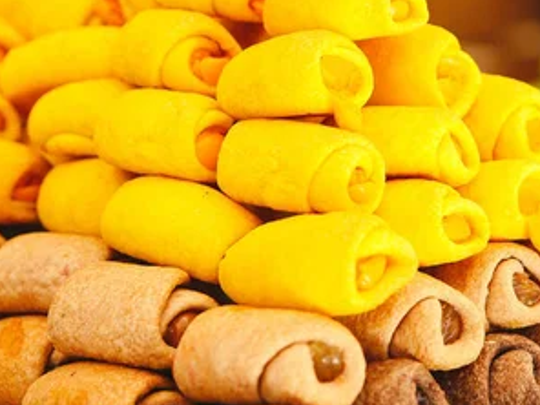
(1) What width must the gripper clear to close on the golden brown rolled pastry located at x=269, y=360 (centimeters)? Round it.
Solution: My estimate is 3 cm.
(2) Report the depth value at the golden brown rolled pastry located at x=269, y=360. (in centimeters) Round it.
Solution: The golden brown rolled pastry located at x=269, y=360 sits about 59 cm away.
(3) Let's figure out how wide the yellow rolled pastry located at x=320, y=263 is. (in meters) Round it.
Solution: Something like 0.03 m.
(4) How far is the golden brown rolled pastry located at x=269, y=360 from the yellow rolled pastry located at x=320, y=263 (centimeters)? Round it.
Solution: My estimate is 3 cm.
